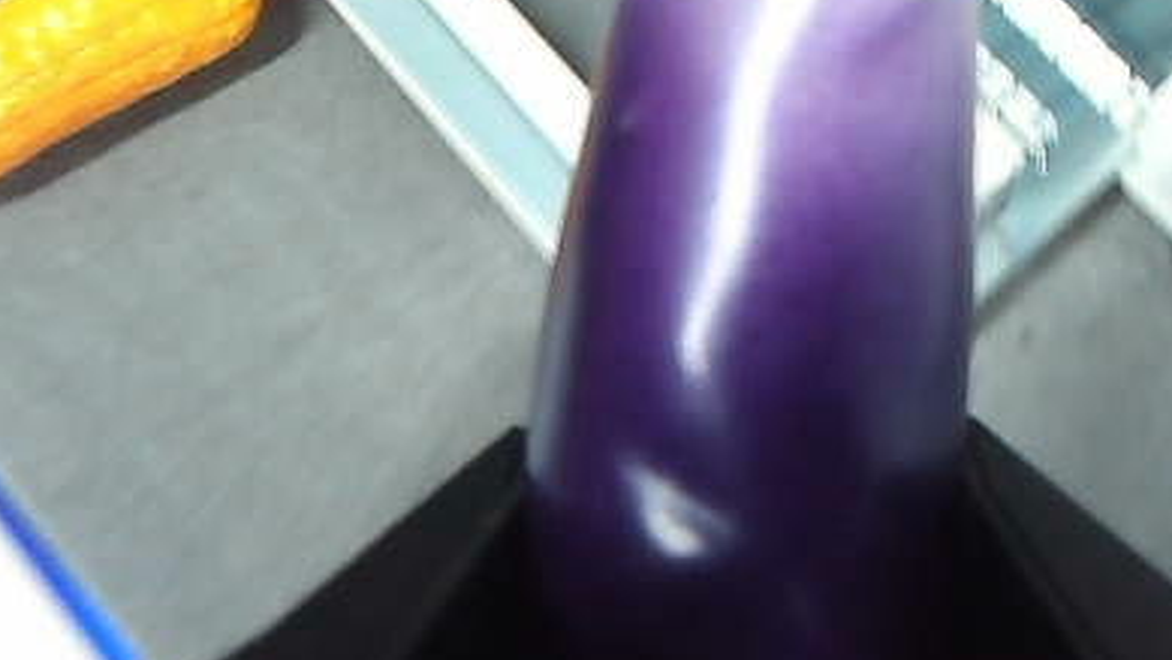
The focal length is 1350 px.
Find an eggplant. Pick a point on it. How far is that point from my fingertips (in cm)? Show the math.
Where the fingertips would meet: pixel (745, 470), depth: about 12.3 cm
Eggplant: pixel (787, 209), depth: about 8.8 cm
Forward = object depth - fingertip depth = 8.8 - 12.3 = -3.5 cm
Right of the fingertips: about 0.2 cm
Down from the fingertips: about -2.5 cm
Straight-line distance = sqrt(forward^2 + right^2 + down^2) = sqrt((-3.5)^2 + 0.2^2 + (-2.5)^2) = 4.3 cm
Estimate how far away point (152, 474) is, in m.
0.387
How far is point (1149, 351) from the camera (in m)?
0.447
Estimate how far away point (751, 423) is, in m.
0.088
